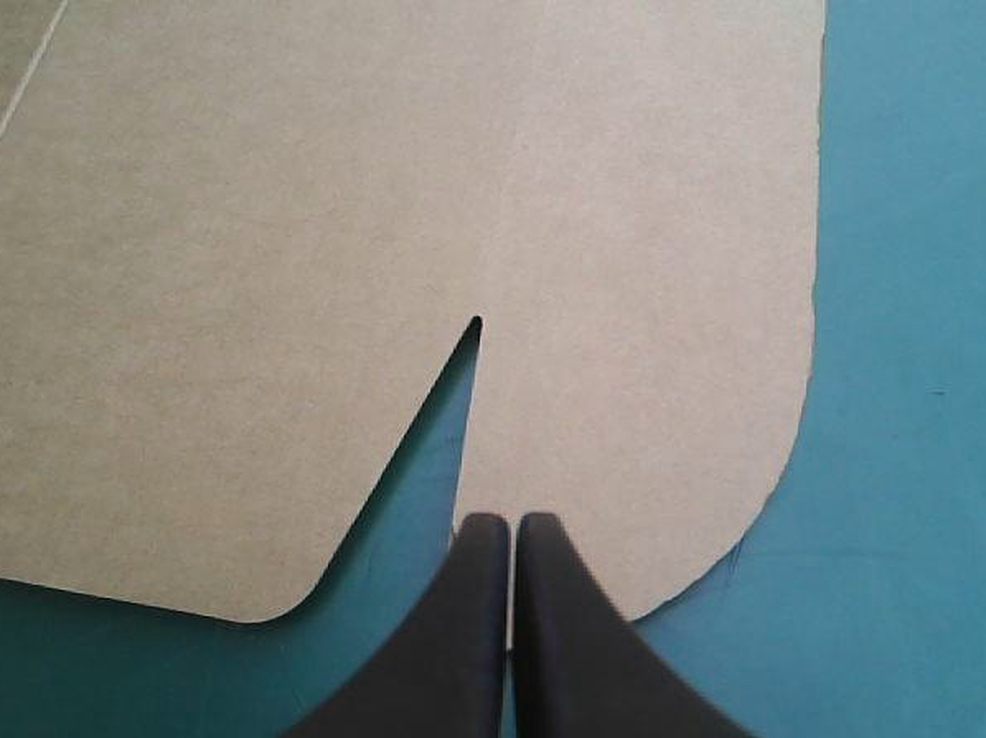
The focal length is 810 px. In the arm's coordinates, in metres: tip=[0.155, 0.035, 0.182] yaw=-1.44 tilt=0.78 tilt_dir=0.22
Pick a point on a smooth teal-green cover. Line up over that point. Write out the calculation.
Smooth teal-green cover: pixel (859, 633)
Spot straight below the gripper: (537, 632)
Gap right in the picture ≈ 0.082 m
Gap up in the picture ≈ 0.000 m
Picture right, in the arm's axes = (cos(yaw), sin(yaw)) = (cos(-1.44), sin(-1.44)) = (0.130, -0.991)
Picture up, in the arm's axes = (-sin(yaw), cos(yaw)) = (0.991, 0.130)
Move = gap right × picture right + gap up × picture up = 0.082 × (0.130, -0.991) + 0.000 × (0.991, 0.130) = (0.011, -0.081) m
Target = tip + move = (0.155, 0.035) + (0.011, -0.081) = (0.166, -0.046) m
Distance to move = √(0.011² + (-0.081)²) = 0.082 m
Lined up to begin with (within 0.02 m)? 0.082 ≥ 0.02, so no
